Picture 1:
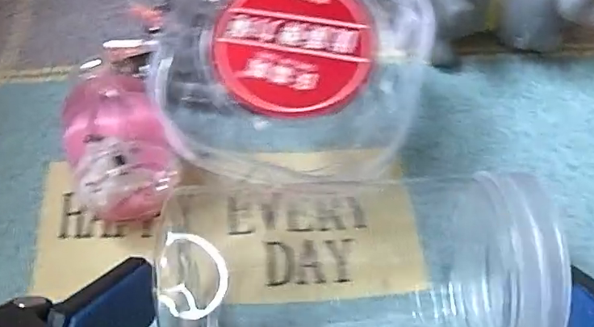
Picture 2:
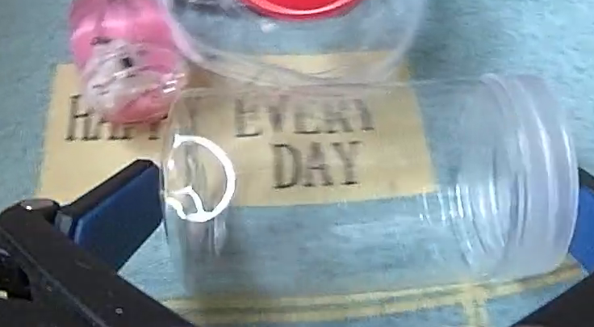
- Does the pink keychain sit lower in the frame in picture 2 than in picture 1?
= no
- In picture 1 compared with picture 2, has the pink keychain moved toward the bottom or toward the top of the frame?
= toward the bottom
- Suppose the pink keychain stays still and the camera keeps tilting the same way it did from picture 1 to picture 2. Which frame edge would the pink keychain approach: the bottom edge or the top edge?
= the top edge
